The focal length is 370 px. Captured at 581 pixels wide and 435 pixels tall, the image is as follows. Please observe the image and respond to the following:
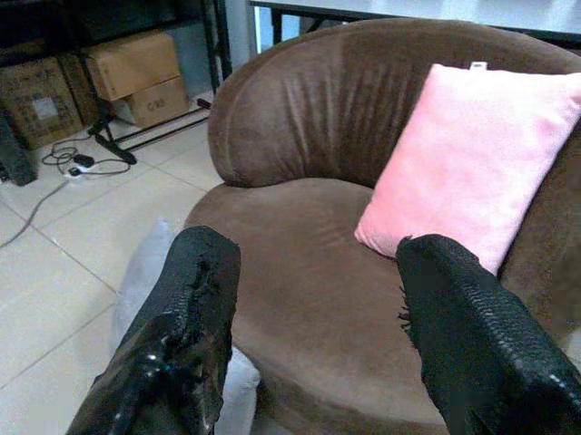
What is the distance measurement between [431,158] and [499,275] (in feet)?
0.738

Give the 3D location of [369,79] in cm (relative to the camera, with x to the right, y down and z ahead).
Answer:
(17.8, -31.7, 85.7)

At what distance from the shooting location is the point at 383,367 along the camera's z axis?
21.46 inches

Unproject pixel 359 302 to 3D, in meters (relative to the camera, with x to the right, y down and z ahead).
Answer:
(0.114, 0.148, 0.623)

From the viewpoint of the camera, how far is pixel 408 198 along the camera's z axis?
2.132 ft

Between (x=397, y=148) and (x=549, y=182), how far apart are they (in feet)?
0.824

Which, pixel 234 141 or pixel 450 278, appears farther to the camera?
pixel 234 141

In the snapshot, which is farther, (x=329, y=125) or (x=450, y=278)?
(x=329, y=125)

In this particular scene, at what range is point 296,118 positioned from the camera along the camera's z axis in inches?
35.30

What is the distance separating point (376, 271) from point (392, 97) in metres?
0.411

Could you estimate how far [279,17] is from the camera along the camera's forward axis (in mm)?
1182

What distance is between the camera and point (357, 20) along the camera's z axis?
102.2 centimetres

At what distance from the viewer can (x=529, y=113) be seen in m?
0.563

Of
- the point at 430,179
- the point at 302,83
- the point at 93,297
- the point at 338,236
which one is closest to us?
the point at 430,179

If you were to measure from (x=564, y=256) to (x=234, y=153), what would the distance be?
26.30 inches

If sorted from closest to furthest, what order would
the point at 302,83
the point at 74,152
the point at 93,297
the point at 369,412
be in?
the point at 369,412 < the point at 302,83 < the point at 93,297 < the point at 74,152

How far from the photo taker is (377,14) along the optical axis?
3.143 ft

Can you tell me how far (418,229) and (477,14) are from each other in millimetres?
675

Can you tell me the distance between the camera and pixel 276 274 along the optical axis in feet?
2.208

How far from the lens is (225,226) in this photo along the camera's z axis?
790 mm

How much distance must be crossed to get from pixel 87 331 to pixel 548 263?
1.129 meters

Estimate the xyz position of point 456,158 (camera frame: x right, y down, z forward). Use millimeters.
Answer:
(270, -94, 607)

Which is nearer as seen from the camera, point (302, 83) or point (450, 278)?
point (450, 278)
